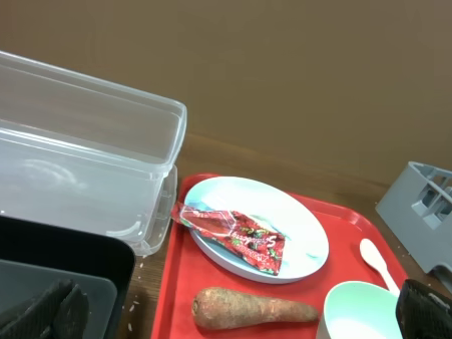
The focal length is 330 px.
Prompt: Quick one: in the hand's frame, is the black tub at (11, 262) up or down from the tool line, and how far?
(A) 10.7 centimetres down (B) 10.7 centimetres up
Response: (A) 10.7 centimetres down

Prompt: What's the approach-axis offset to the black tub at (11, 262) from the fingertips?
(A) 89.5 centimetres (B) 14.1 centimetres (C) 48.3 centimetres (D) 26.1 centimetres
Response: (B) 14.1 centimetres

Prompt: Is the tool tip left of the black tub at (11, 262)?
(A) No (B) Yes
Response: (A) No

